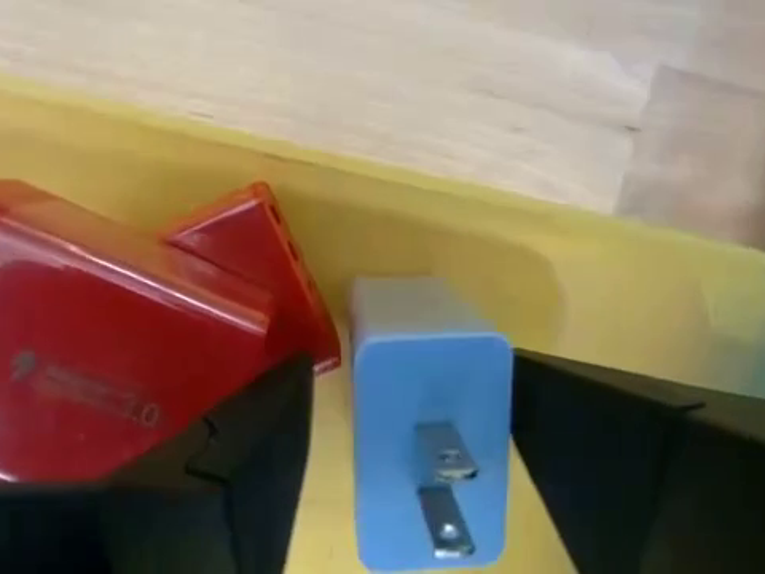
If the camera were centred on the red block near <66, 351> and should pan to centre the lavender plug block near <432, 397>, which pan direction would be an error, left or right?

left

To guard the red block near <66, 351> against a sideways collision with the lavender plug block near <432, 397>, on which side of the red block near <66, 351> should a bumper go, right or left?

right

